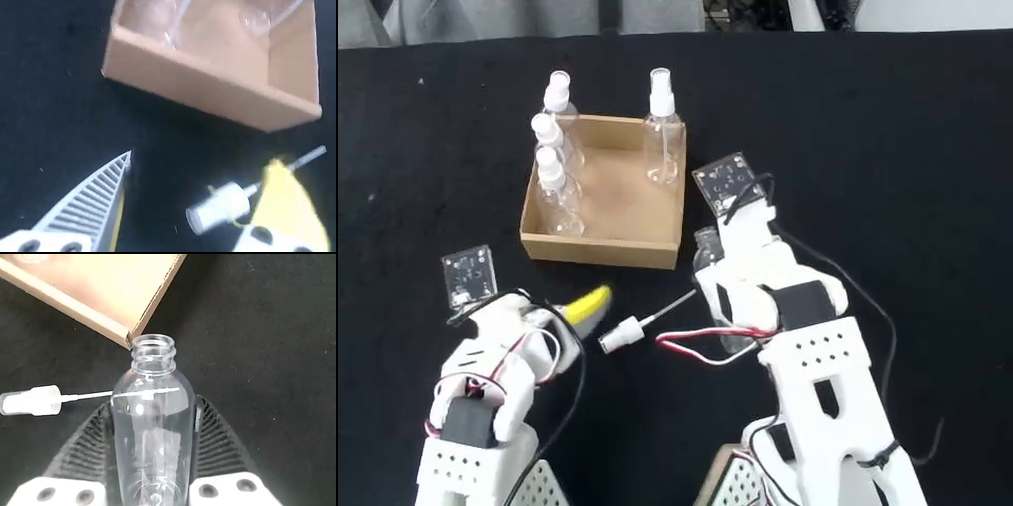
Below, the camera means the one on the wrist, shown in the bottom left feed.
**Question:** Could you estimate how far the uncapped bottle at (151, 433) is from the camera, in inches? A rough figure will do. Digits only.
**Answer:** 5

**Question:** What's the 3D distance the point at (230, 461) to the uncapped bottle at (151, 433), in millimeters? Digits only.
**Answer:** 43

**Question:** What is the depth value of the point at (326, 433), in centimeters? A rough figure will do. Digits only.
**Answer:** 21

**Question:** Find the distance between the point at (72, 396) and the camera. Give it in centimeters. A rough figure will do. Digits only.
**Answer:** 19

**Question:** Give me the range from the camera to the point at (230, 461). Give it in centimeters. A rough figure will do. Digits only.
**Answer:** 9

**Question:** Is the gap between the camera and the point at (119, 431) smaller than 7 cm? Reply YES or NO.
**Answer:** NO

